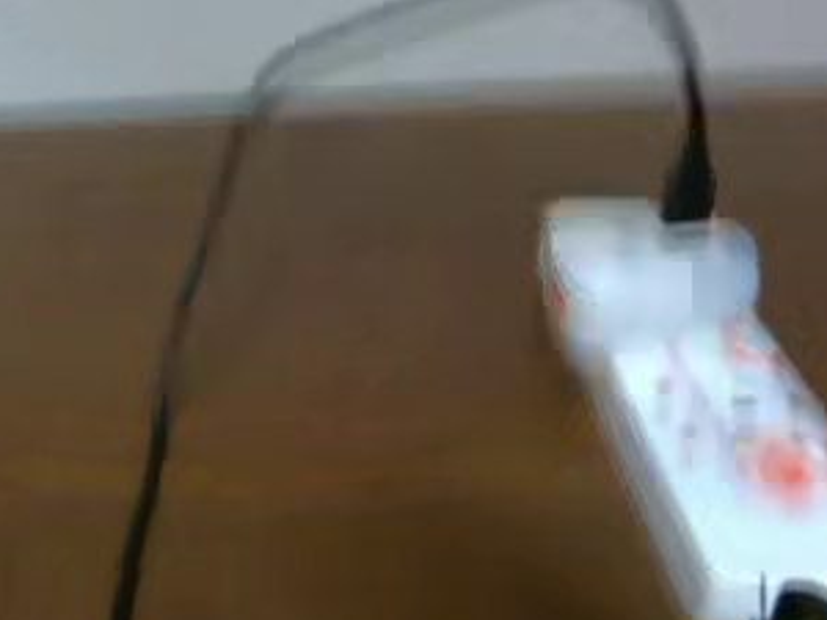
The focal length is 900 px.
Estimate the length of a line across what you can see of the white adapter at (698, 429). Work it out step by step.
Real size ~ 6.8 cm
Endpoints: (621, 465), (801, 382)
Apparent size = sqrt((801 - 621)**2 + (465 - 382)**2) = 198 px
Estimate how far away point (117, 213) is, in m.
0.47
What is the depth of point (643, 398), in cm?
30.0
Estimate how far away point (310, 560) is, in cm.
28.2
